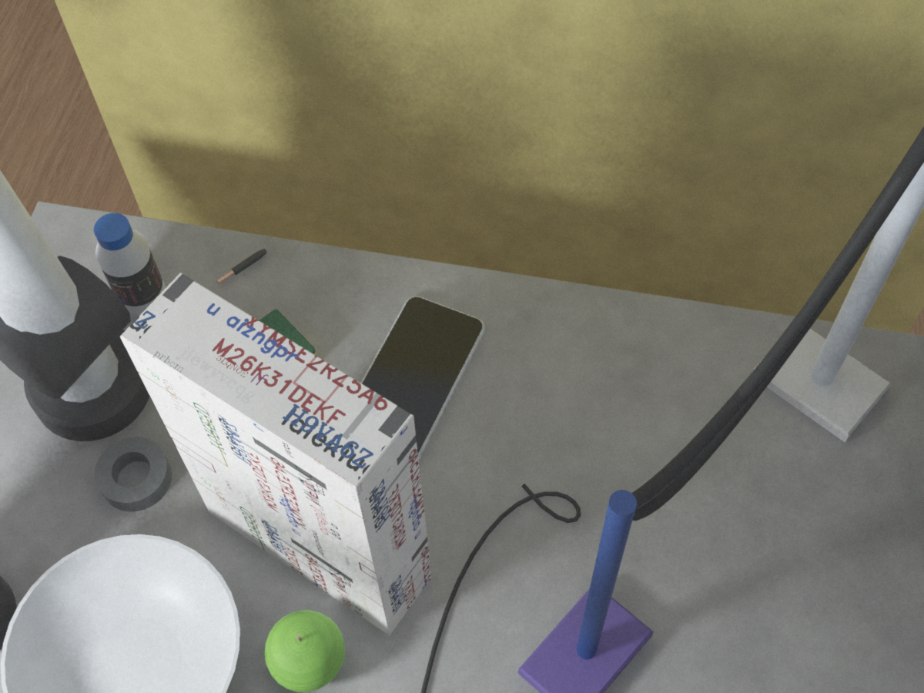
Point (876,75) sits 105.4 cm from the camera.
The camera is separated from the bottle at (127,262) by 104.8 cm.
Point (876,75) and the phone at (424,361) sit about 46.1 cm from each other.
